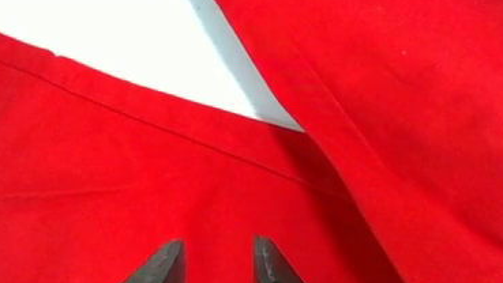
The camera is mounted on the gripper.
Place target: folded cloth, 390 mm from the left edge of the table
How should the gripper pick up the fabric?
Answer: Pinch an edge and lift gently.
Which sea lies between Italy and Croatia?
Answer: The Adriatic Sea
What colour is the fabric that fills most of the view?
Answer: The fabric is bright red.
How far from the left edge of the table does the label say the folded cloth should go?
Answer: The label says 390 mm from the left edge of the table.
Along the direction of approach, how far does the spot seen at column 412, row 15 lie ahead of the tips? Answer in cm. Answer in JSON.
Answer: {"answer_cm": 16.5}
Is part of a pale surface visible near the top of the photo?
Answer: Yes, a pale surface shows near the top.
